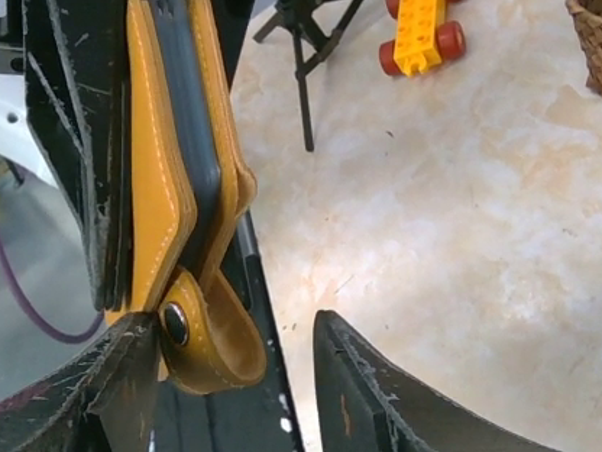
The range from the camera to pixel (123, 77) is 15.2 cm.
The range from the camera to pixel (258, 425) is 42.3 cm.
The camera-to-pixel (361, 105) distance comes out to 52.7 cm.
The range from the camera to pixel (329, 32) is 58.2 cm.
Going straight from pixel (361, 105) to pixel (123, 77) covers 39.2 cm.
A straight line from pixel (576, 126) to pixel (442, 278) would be 12.9 cm long.
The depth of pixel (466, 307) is 39.2 cm.
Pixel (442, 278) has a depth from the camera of 41.1 cm.
